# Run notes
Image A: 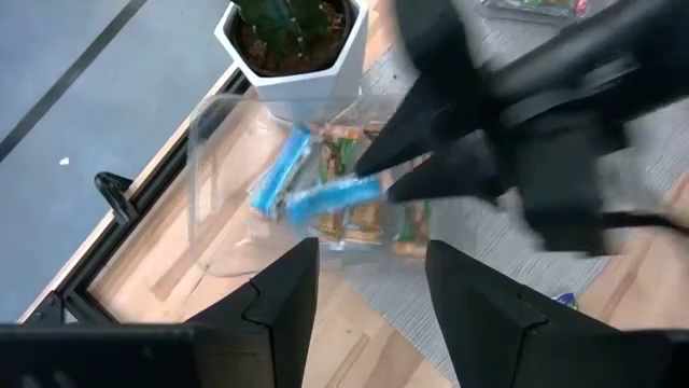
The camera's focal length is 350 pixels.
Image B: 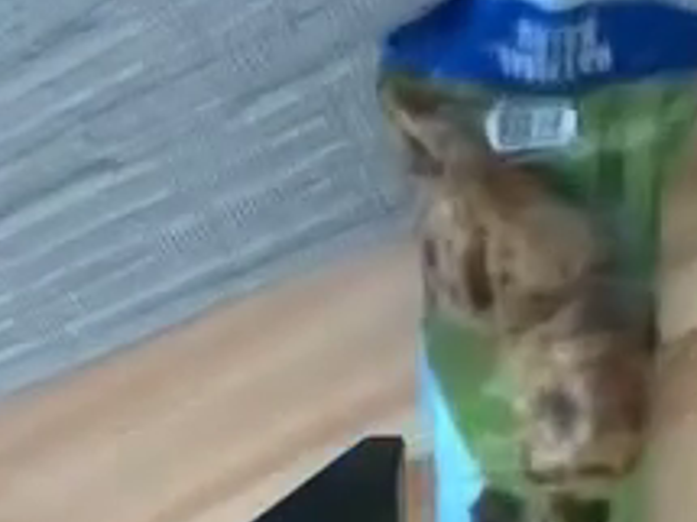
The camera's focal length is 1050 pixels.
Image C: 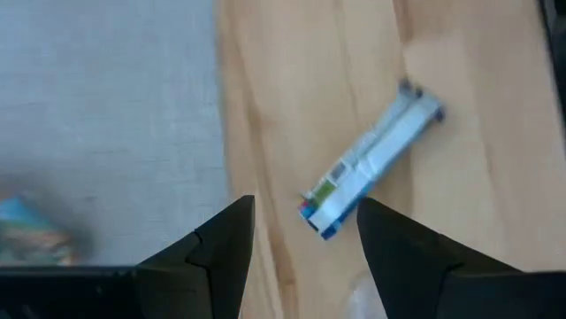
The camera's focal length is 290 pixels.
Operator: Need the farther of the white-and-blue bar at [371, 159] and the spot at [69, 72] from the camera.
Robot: the spot at [69, 72]
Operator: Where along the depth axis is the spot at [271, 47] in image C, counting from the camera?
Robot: ~10.2 inches
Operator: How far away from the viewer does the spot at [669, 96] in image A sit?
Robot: ~6.1 inches
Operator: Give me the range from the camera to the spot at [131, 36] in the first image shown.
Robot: ~62.4 inches
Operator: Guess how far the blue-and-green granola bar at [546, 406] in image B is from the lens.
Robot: ~5.3 inches
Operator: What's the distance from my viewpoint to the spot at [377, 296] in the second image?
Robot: ~6.6 inches
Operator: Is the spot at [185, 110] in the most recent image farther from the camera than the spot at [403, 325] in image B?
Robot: yes
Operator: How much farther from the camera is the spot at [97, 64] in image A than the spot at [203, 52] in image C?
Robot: 51.4 inches
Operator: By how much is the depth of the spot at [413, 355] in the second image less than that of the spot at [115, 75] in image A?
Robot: 54.3 inches
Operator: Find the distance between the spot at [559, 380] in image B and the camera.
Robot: ~5.3 inches
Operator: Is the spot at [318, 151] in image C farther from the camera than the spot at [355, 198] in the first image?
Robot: no
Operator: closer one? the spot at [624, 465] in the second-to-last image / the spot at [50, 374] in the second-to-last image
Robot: the spot at [624, 465] in the second-to-last image
